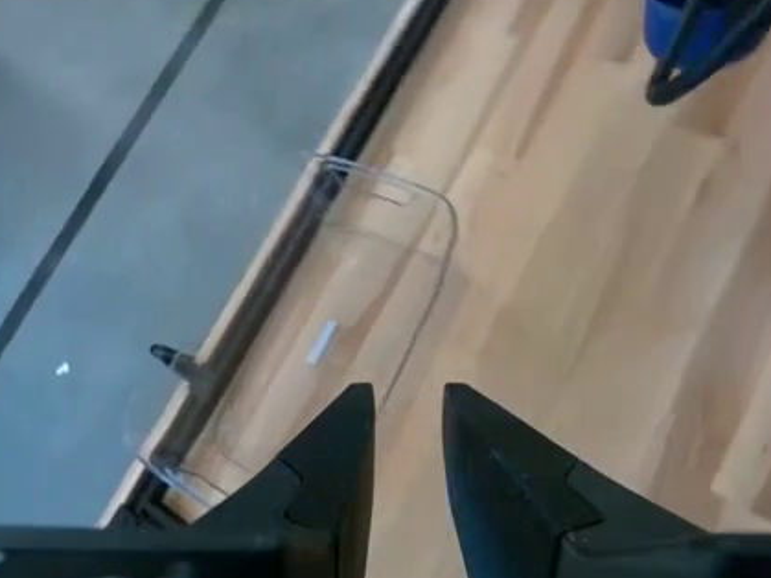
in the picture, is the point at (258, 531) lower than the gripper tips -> Yes.
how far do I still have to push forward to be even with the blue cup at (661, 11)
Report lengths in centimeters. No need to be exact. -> 29 cm.
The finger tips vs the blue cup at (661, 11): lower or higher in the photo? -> Lower.
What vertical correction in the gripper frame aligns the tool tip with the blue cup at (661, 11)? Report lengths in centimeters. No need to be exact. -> Up 10 cm.
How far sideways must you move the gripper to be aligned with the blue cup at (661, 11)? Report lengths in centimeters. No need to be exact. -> Right 17 cm.
